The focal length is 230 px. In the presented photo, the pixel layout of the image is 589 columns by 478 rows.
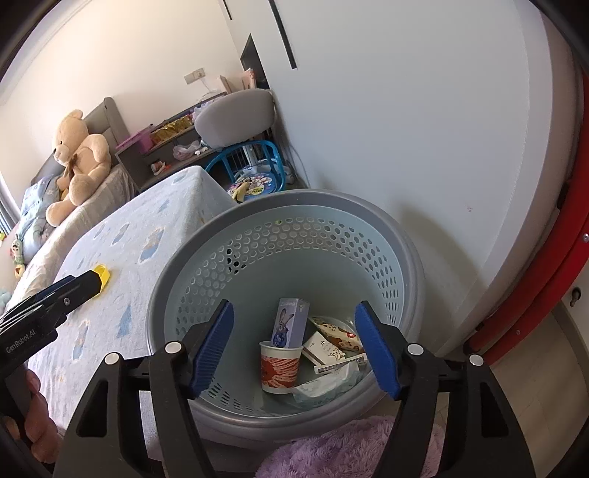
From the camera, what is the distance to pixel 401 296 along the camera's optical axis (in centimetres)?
16.8

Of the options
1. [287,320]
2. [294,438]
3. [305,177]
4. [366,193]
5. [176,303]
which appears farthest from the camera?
[305,177]

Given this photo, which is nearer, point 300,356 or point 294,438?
point 294,438

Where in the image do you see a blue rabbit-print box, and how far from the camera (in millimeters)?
(289, 324), 347 millimeters

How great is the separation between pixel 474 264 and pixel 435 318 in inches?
5.50

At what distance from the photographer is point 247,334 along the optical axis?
1.154 feet

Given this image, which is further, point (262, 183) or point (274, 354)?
point (262, 183)

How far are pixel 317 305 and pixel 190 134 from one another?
5.133 ft

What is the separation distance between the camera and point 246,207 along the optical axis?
280 millimetres

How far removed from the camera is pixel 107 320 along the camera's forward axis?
239 millimetres

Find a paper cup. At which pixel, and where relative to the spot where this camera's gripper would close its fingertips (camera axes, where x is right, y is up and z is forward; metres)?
(281, 371), offset (-0.022, -0.152, 0.176)

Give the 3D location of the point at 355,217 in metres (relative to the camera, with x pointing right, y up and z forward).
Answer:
(0.066, 0.032, 0.240)

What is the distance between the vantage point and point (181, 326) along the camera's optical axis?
0.22 m

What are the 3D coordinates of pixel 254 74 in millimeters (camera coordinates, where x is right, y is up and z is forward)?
(-279, 1184, 1207)

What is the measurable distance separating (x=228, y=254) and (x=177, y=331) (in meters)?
0.12

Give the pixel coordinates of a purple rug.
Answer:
(349, 445)

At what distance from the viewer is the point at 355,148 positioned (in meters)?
0.36

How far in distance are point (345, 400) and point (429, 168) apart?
0.733ft

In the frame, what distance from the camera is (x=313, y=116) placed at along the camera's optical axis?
19.07 inches

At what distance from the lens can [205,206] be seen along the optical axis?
0.47m

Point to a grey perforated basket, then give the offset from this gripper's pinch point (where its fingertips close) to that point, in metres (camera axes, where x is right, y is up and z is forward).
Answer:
(257, 220), offset (-0.050, 0.071, 0.164)
